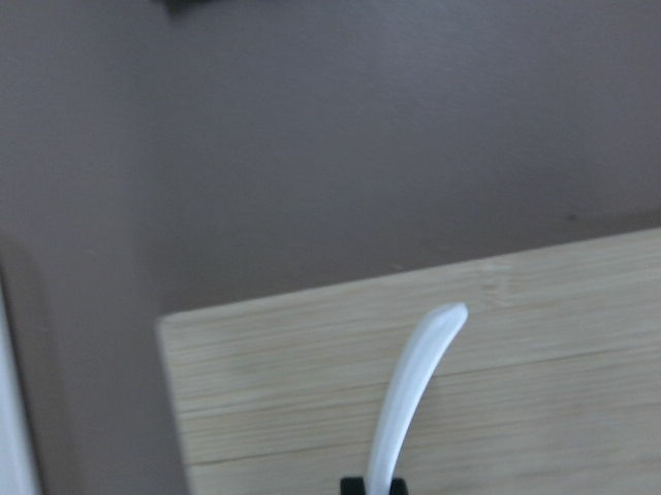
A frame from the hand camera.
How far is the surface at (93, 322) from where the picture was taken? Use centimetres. roughly 22.7 cm
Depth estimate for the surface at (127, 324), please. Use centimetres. roughly 22.5 cm
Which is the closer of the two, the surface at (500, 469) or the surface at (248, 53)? the surface at (500, 469)
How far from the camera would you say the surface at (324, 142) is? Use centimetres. roughly 21.2 cm
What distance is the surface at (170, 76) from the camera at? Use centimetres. roughly 22.0 cm
